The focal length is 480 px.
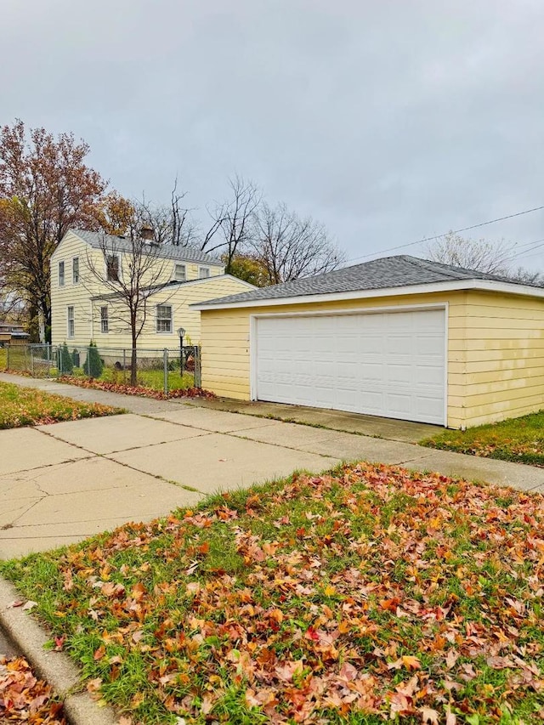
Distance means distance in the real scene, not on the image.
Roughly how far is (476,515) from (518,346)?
5782mm

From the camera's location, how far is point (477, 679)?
6.86 ft

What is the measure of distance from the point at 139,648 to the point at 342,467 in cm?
348

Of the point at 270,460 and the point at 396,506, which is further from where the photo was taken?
the point at 270,460

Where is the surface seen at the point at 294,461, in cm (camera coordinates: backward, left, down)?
(-593, -28, 122)

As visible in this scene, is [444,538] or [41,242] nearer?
[444,538]

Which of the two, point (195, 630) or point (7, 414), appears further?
point (7, 414)

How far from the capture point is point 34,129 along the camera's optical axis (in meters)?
24.9

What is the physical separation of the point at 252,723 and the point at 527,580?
1.89 metres

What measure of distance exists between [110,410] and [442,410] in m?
6.39

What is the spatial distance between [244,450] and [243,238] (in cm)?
3100

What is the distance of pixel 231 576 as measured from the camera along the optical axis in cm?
301

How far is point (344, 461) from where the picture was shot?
232 inches

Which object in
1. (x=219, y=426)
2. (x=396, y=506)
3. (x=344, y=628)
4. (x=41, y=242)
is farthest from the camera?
(x=41, y=242)

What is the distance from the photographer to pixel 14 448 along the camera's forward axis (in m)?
6.78

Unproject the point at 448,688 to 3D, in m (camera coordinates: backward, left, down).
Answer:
(-2.03, -0.75, 1.38)

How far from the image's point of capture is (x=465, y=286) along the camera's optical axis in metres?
7.30

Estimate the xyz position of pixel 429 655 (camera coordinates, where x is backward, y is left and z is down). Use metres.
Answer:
(-2.25, -0.74, 1.38)

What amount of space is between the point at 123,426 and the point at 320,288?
15.5ft

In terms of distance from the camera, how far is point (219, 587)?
2.86 m

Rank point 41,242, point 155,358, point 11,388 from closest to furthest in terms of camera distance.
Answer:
point 11,388 < point 155,358 < point 41,242

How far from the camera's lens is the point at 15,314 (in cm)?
4897

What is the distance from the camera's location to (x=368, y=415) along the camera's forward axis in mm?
9086
